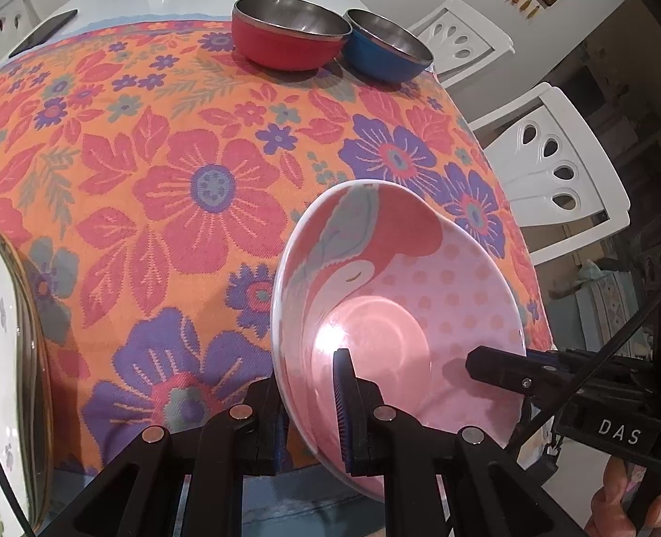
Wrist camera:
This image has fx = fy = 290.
What's the distance to the surface at [485, 145] from the camera position? Reply in plain English.
Close to 57.5 cm.

Looking at this photo, would you say the surface at [546, 344] is nearer to the camera than the surface at [250, 137]?
no

Depth reading at the surface at [278, 120]? Reply in plain English.
Estimated at 21.1 cm.

Which is farther out, the surface at [396, 271] or the surface at [173, 335]? Reply in plain English.
The surface at [396, 271] is further away.

